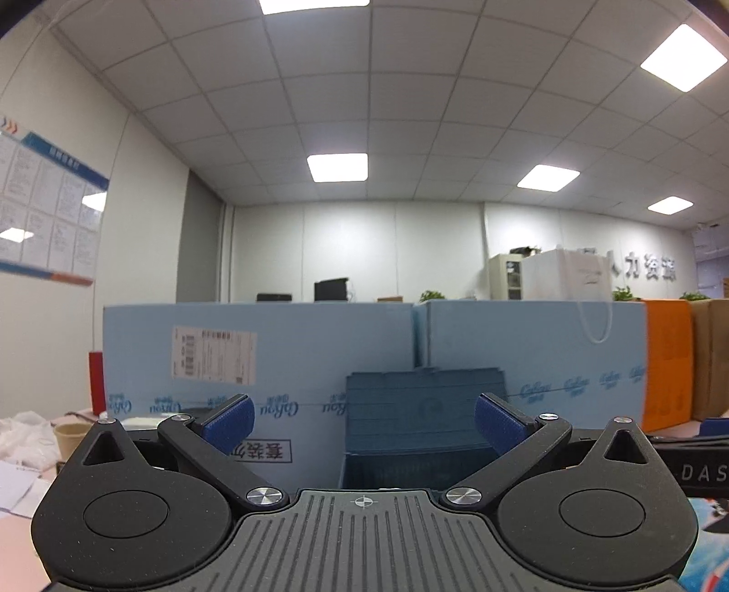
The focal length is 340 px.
Operator: pixel <81, 257> or pixel <232, 95> nearer to camera
Answer in a sentence.
Robot: Pixel <81, 257> is closest.
Operator: What's the front-to-back distance from pixel <127, 192> to pixel <558, 184>, relative to the camera? Tell me briefly.
Robot: 4.3 feet.
Operator: Which object lies further away from the lens, pixel <576, 350> or pixel <500, 97>? Answer in a sentence.
Robot: The more distant is pixel <500, 97>.
Operator: Work out how far pixel <576, 350> is from pixel <232, 95>. Answer in a sentence.
Robot: It's about 8.3 feet.
